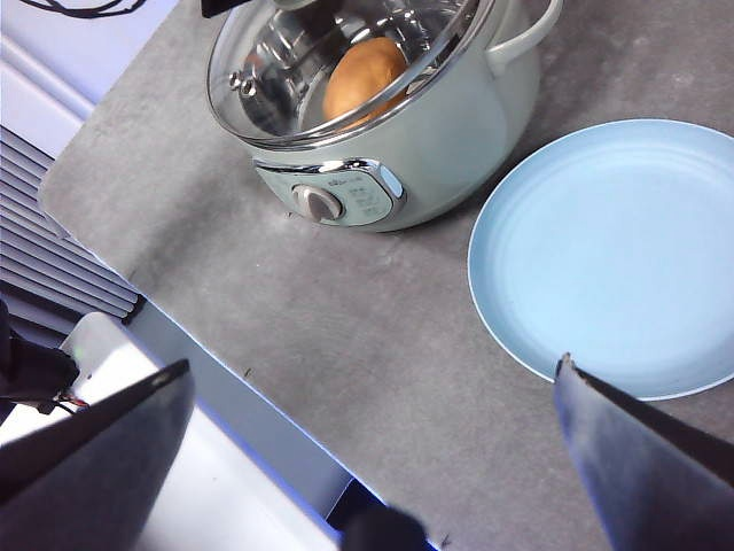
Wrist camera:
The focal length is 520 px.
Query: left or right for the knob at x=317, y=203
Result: left
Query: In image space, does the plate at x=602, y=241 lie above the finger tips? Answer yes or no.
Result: yes
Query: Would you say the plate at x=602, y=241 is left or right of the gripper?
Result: right
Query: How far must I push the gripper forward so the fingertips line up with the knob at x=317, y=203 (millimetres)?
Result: 258 millimetres
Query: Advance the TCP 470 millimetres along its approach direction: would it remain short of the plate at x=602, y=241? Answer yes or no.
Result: no
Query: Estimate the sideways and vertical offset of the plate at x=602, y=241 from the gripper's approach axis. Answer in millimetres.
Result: 160 millimetres right / 38 millimetres down
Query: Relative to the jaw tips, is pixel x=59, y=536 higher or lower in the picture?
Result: lower
